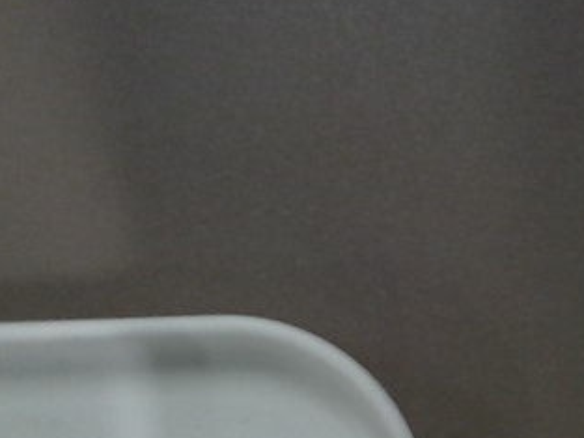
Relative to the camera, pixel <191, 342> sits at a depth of 6 inches.
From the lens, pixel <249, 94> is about 6 inches away.
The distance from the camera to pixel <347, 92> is 6 inches.
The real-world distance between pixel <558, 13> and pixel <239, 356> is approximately 3 inches.
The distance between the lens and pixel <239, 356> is 6 inches.
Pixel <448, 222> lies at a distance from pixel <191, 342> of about 2 inches.
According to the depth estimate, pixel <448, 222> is 6 inches from the camera.
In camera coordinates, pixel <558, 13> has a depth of 6 inches.
